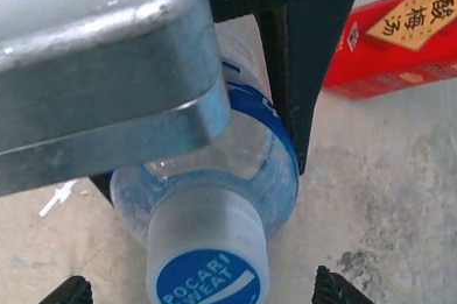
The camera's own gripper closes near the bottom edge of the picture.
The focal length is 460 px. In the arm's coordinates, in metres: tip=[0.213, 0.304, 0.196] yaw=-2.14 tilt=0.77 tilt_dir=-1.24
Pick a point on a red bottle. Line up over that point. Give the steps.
Red bottle: pixel (442, 23)
Where the gripper would land: (181, 289)
Offset right in the picture ≈ 0.212 m
Offset up in the picture ≈ 0.120 m
Picture right, in the arm's axes = (cos(yaw), sin(yaw)) = (cos(-2.14), sin(-2.14)) = (-0.539, -0.842)
Picture up, in the arm's axes = (-sin(yaw), cos(yaw)) = (0.842, -0.539)
Move = offset right × picture right + offset up × picture up = 0.212 × (-0.539, -0.842) + 0.120 × (0.842, -0.539) = (-0.013, -0.243) m
Goal = tip + move = (0.213, 0.304) + (-0.013, -0.243) = (0.200, 0.061) m
Distance to move = √((-0.013)² + (-0.243)²) = 0.243 m
Lined up to begin with (within 0.02 m)? 0.243 ≥ 0.02, so no
